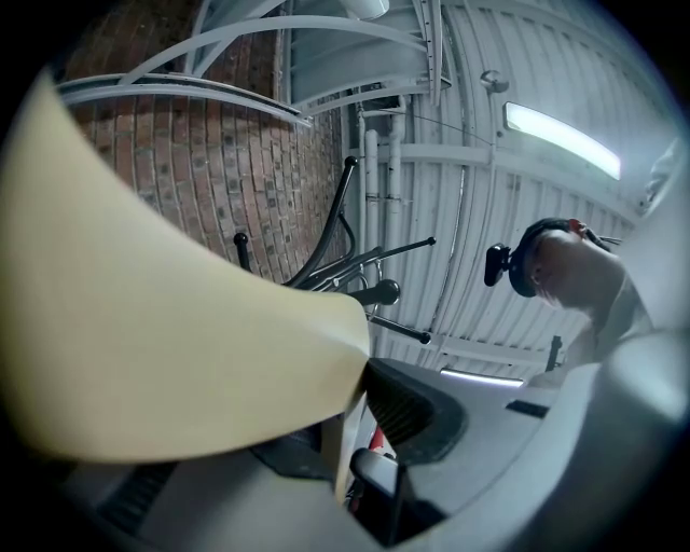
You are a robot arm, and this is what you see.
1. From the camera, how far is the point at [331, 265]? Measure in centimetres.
30.7 cm
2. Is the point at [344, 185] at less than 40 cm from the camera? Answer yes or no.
yes
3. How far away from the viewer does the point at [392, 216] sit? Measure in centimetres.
117.9 cm
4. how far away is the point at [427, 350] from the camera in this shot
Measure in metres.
2.145 m
